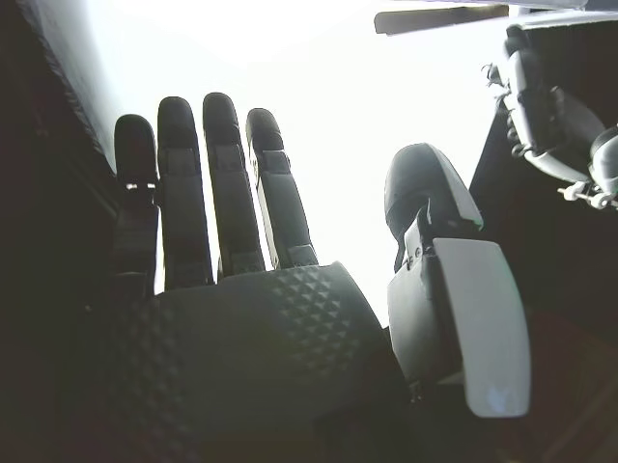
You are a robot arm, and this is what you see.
Q1. Can you tell how far point (134, 97) is from the camera? In meters, please. Return JSON.
A1. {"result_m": 0.262}

